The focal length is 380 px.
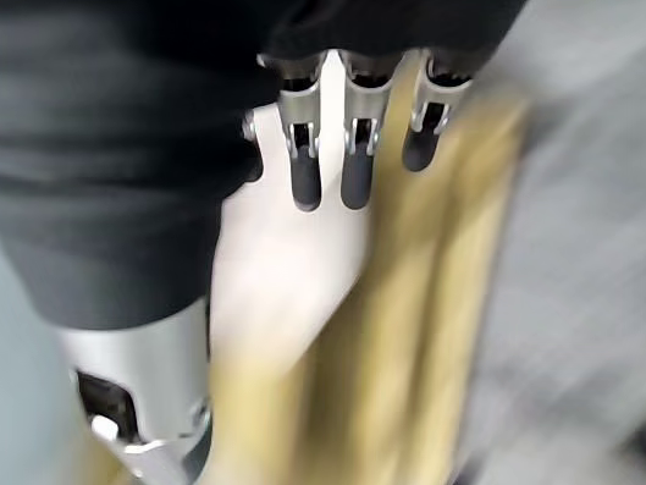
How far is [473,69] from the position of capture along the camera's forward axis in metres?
0.111

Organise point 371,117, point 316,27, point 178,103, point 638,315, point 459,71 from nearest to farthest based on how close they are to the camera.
point 178,103, point 316,27, point 459,71, point 371,117, point 638,315

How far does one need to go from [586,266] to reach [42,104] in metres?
0.678

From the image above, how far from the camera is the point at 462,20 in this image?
74 millimetres

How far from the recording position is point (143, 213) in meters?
0.050

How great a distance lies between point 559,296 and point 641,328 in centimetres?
9.8

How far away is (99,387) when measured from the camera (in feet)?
0.194

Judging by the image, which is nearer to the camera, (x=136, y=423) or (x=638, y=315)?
(x=136, y=423)

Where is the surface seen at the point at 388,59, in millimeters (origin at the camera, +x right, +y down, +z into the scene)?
(18, -50, 110)

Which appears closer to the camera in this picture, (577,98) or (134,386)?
(134,386)

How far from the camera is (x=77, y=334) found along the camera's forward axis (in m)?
0.055

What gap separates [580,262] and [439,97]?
0.568 m

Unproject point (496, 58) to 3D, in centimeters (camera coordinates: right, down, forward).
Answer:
(27.1, -29.0, 64.9)

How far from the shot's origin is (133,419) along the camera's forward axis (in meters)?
0.062

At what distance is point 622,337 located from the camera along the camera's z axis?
559 mm

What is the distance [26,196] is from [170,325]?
0.027 meters

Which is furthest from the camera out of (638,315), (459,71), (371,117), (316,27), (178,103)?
(638,315)

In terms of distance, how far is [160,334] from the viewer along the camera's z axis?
5.8 cm

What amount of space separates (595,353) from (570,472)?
18.3 centimetres

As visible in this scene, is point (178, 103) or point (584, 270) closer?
point (178, 103)

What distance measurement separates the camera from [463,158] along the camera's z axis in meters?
0.580

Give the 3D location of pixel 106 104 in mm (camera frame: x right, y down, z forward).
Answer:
(-25, -16, 43)
